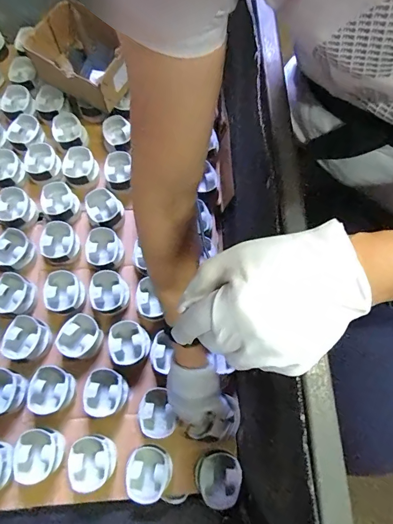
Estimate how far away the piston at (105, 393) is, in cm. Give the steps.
Edges: (104, 367), (104, 418)
Actual size ≈ 8.8 cm
Size in pixels = 418 - 367 = 51 px
Focal length ≈ 350 px
Depth = focal length × actual size / size in pixels = 350 × 8.8 / 51 = 60.4 cm
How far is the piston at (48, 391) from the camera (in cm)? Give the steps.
Edges: (49, 365), (49, 415)
Actual size ≈ 8.8 cm
Size in pixels = 415 - 365 = 50 px
Depth = focal length × actual size / size in pixels = 350 × 8.8 / 50 = 61.6 cm
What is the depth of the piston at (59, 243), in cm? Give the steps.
Edges: (59, 220), (59, 264)
Actual size ≈ 8.8 cm
Size in pixels = 264 - 220 = 44 px
Depth = focal length × actual size / size in pixels = 350 × 8.8 / 44 = 70.0 cm
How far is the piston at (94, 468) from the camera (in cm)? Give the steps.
Edges: (91, 435), (91, 493)
Actual size ≈ 9.5 cm
Size in pixels = 493 - 435 = 58 px
Depth = focal length × actual size / size in pixels = 350 × 9.5 / 58 = 57.3 cm
